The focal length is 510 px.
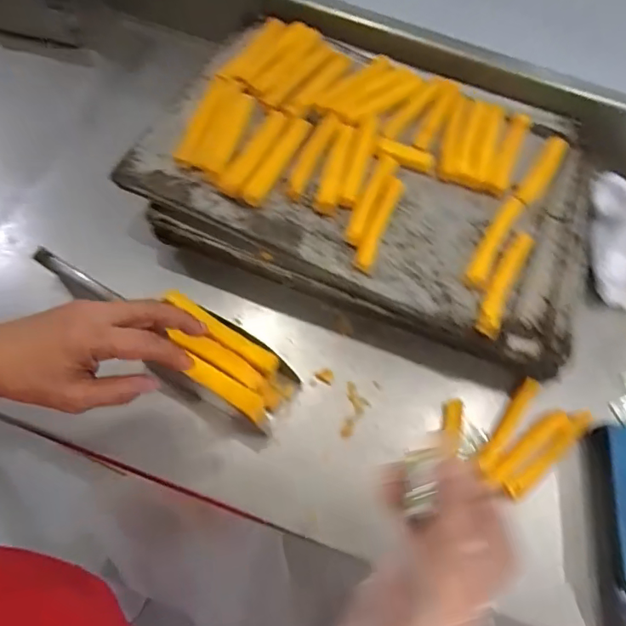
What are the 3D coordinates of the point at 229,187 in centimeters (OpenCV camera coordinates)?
(-9.2, -13.9, 57.9)

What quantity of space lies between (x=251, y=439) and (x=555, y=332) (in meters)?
0.343

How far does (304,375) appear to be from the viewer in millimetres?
566

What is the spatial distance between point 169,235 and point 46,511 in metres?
1.010

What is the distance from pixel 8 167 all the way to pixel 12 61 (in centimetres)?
18.5

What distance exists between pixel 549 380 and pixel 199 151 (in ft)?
1.538

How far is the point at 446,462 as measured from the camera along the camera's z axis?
1.187ft

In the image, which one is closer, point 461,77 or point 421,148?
point 421,148

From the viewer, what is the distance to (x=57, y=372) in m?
0.368

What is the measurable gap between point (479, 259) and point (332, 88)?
0.281 metres

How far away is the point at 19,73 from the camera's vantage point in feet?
2.522

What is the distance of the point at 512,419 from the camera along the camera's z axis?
0.529 metres

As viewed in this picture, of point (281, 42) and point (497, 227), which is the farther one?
point (281, 42)

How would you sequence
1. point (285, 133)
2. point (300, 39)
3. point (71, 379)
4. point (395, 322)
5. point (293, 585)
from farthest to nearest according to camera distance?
point (293, 585) → point (300, 39) → point (285, 133) → point (395, 322) → point (71, 379)

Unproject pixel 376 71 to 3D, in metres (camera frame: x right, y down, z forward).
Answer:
(0.082, -0.310, 0.661)

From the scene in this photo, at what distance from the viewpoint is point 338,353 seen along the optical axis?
22.58 inches

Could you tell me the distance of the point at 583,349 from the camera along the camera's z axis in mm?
567

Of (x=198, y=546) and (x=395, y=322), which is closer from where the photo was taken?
(x=395, y=322)

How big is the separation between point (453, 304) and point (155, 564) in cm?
85.8

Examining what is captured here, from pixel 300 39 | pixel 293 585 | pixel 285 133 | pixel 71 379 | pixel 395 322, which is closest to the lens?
pixel 71 379

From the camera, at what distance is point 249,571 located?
1.013 meters

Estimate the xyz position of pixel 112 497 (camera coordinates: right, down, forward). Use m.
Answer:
(-0.408, 0.376, 1.069)

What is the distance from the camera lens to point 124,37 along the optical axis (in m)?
0.808
